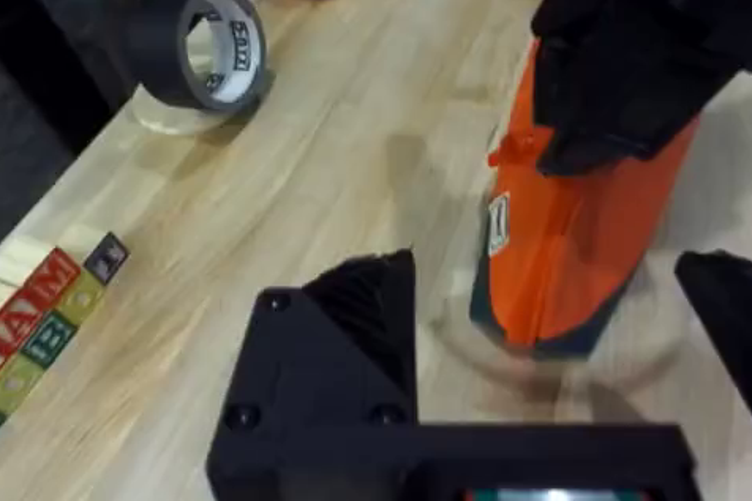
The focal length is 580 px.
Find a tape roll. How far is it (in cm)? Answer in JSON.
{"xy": [174, 3], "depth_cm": 39.5}
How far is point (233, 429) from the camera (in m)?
0.103
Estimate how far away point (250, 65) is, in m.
0.471
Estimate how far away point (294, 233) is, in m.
0.409
